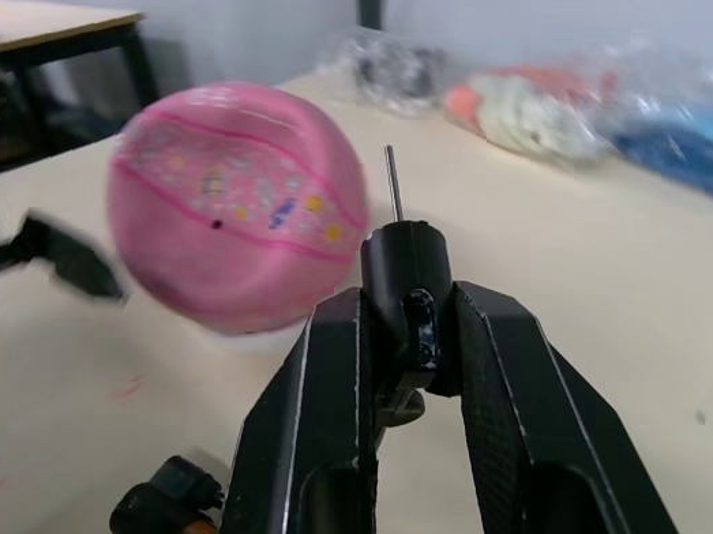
* **farther target (the spot at x=337, y=324, the spot at x=202, y=199):** spot at x=202, y=199
* **farther target (the spot at x=184, y=289, the spot at x=404, y=365):** spot at x=184, y=289
* **farther target (the spot at x=206, y=273, the spot at x=471, y=418):** spot at x=206, y=273
* **the spot at x=337, y=324 to the spot at x=471, y=418 straight line (centimetres):** 2.5
* **the spot at x=134, y=393 observed depth (centimetres):** 35.0
